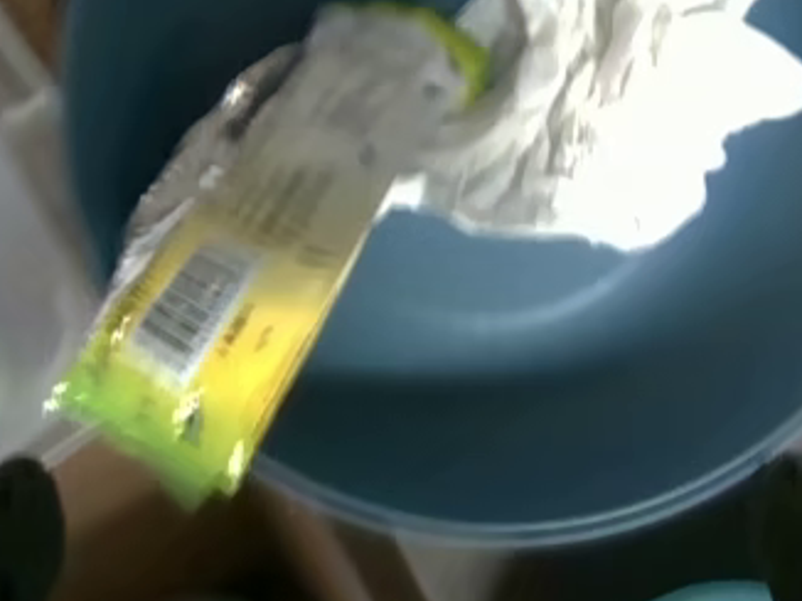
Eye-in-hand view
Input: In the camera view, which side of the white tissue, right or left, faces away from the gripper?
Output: right
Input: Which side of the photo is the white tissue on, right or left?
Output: right
